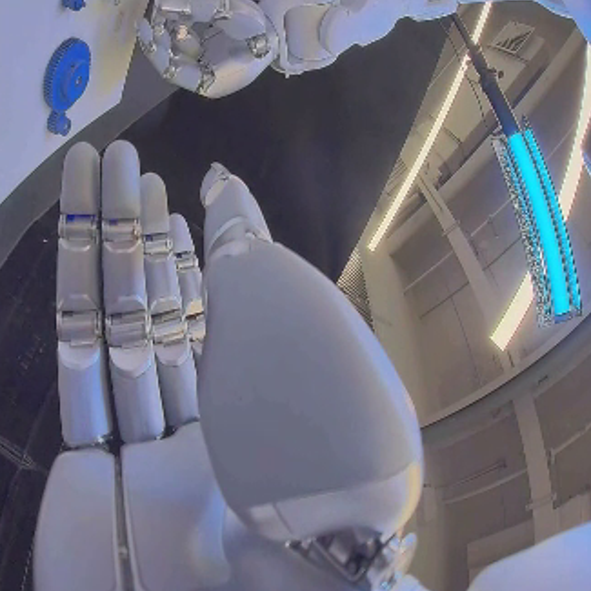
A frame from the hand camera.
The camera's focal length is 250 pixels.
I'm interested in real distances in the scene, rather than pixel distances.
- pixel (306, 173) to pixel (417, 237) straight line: 239 cm
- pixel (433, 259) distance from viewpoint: 263 cm
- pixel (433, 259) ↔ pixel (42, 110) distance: 311 cm
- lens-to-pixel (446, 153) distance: 270 cm
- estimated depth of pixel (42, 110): 12 cm
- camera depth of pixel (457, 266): 240 cm
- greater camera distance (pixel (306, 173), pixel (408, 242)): pixel (408, 242)
